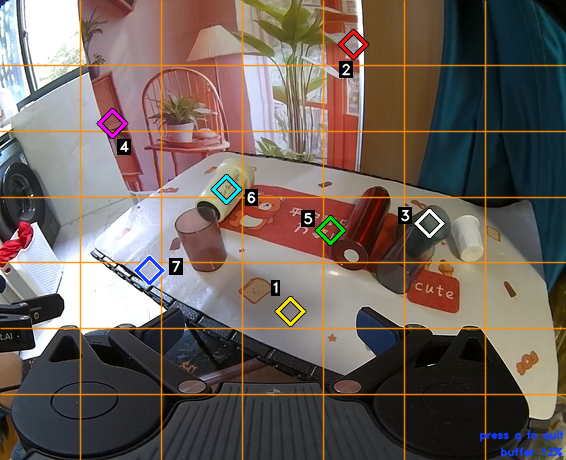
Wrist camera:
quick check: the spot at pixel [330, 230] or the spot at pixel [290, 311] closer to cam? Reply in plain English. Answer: The nearer one is the spot at pixel [290, 311].
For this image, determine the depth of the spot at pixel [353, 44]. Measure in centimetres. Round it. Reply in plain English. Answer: Approximately 59 centimetres.
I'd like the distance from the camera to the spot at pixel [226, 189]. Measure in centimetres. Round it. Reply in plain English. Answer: 51 centimetres or so.
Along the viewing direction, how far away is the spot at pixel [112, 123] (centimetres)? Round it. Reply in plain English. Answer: 102 centimetres.
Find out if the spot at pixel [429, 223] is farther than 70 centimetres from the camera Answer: No
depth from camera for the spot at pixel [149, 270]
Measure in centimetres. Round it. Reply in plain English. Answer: Depth: 45 centimetres.
